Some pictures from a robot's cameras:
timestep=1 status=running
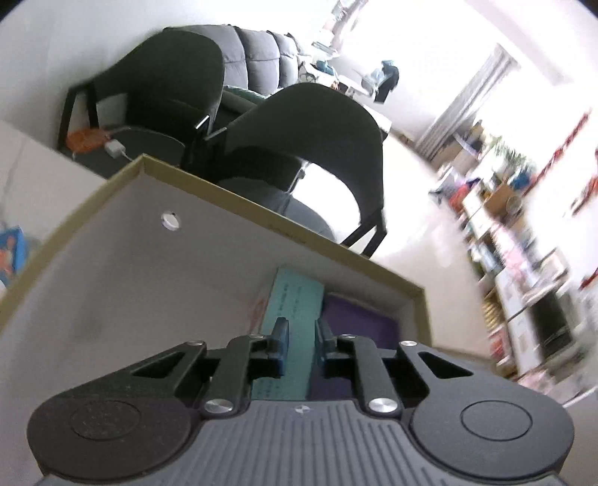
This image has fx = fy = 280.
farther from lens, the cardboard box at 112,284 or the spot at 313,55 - The spot at 313,55
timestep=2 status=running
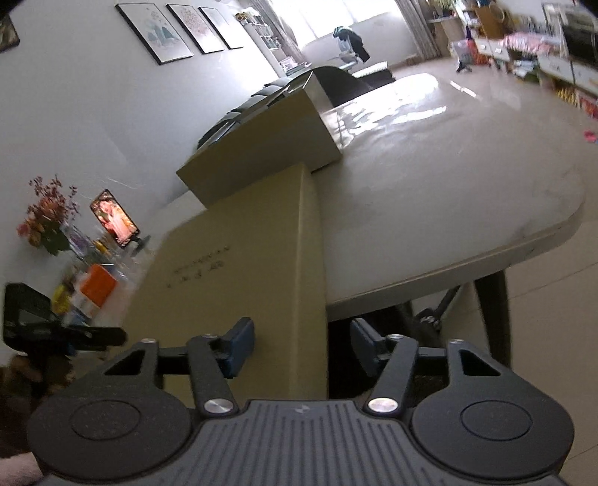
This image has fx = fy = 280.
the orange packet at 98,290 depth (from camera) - 601 mm
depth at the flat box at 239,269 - 235 mm
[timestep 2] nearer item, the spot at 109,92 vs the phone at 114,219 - The phone at 114,219
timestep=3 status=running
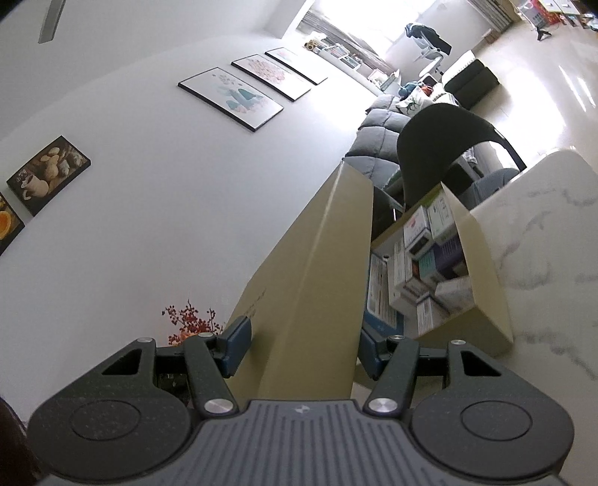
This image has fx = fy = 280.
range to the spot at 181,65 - 1693 mm
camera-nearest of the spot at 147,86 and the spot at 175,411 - The spot at 175,411
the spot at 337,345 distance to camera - 122 mm
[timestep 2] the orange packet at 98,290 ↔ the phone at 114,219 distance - 206 mm
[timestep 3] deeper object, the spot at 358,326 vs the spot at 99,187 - The spot at 99,187
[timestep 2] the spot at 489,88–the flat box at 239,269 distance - 2972 mm
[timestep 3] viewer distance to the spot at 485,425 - 45 mm
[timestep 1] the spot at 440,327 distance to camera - 1571 mm
